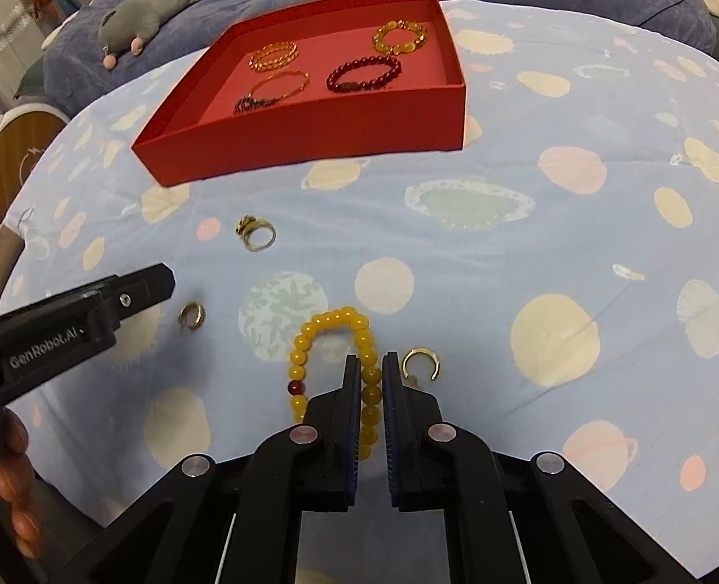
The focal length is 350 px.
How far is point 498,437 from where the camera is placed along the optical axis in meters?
0.132

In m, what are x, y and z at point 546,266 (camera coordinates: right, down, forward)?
(0.095, -0.013, 0.160)

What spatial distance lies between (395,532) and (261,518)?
0.101 meters

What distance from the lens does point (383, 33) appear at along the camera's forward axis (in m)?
0.298

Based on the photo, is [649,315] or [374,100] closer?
[649,315]

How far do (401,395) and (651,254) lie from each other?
0.559 feet

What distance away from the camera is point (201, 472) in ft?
0.198

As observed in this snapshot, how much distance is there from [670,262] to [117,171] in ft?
1.566

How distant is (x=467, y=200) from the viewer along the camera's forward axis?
18.7 centimetres

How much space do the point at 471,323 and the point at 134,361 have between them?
0.658 ft

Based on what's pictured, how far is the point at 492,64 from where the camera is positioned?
246 mm

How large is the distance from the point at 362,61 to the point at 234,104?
129mm

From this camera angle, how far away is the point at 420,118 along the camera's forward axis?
184 mm

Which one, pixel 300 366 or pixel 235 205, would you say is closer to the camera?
pixel 300 366

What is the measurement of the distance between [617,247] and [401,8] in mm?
333

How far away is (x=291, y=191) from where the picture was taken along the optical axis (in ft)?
0.710

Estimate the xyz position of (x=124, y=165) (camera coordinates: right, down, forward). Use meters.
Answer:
(-0.251, -0.131, 0.293)

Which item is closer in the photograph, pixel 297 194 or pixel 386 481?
pixel 386 481

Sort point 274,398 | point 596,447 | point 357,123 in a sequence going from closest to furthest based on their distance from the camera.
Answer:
1. point 596,447
2. point 274,398
3. point 357,123

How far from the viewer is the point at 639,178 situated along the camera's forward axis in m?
0.168

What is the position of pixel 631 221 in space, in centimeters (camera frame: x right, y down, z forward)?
(16.0, -4.1, 15.8)

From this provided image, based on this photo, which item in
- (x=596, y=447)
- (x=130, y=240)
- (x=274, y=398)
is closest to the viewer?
(x=596, y=447)

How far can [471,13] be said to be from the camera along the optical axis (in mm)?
306
